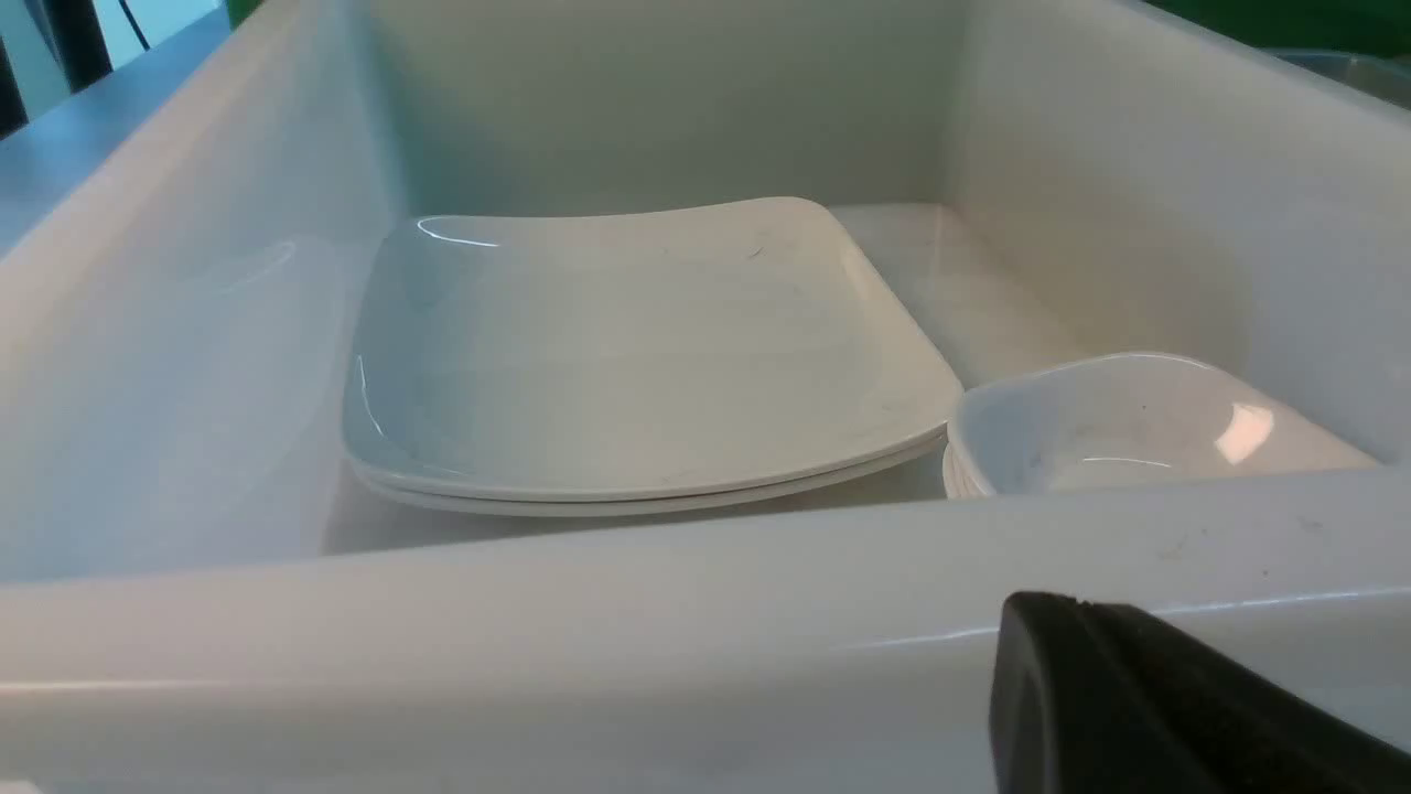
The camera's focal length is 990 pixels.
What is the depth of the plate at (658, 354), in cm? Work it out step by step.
True size ≈ 23.3 cm
Edges: (350, 368), (926, 337)
Apparent size = √((926 − 350)² + (368 − 337)²) = 577 px
Depth = focal length × true size / apparent size = 990 × 23.3 / 577 = 40.0 cm
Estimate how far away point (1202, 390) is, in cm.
34.9
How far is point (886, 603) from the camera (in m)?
0.132
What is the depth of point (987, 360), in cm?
45.9
